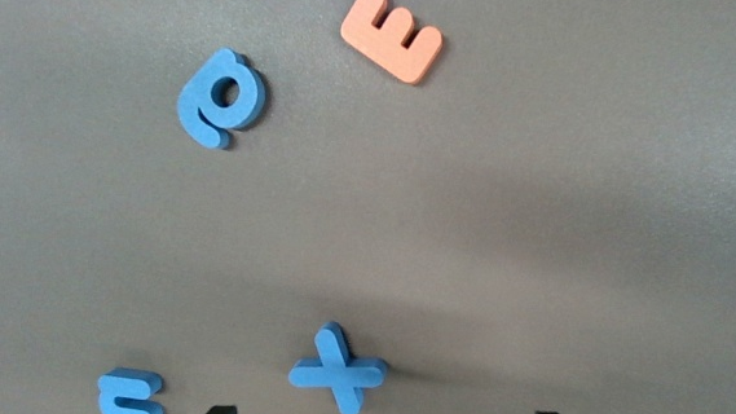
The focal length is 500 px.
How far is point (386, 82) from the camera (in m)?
0.18
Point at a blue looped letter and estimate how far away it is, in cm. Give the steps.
Location: (205, 117)
Edges: (188, 132), (251, 69)
Span in the image = √((251 - 188)² + (132 - 69)²) = 89 px
Actual span ≈ 3.4 cm
Distance = focal length × actual span / span in the image = 500 × 3.4 / 89 = 19.1 cm
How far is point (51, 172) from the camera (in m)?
0.20
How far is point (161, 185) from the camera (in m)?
0.20
